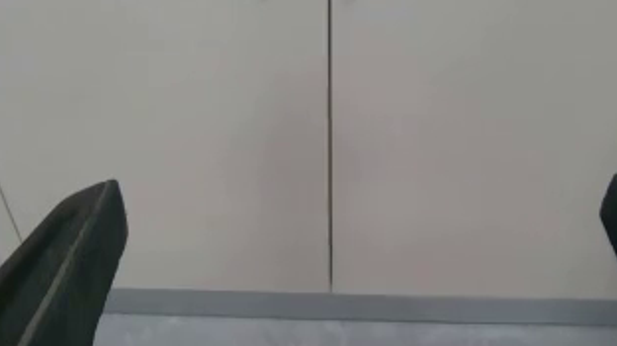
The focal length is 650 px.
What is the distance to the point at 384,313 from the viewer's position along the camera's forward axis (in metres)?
0.96

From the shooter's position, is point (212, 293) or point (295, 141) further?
point (212, 293)

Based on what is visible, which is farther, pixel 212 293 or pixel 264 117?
pixel 212 293

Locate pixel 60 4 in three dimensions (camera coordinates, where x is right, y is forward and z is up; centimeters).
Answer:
(-24.2, 64.7, 16.2)

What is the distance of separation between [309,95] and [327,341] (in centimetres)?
41.2

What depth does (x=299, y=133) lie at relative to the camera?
28.36 inches

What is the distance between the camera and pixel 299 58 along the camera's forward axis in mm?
667

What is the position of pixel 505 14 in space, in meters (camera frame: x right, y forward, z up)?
(0.187, 0.626, 0.149)

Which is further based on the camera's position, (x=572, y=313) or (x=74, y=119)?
(x=572, y=313)

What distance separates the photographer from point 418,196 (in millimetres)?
765

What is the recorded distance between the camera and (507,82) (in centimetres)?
66.8

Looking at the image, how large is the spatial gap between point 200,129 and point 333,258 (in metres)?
0.24

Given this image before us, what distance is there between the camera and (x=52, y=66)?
685 millimetres

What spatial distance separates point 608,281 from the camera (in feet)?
2.72

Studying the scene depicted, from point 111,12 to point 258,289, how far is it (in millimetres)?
405

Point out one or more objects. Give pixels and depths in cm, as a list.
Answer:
- cabinet doors (184,64): 67.6 cm

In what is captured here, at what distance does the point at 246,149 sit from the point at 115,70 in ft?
0.53

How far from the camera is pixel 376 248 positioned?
81.8 cm
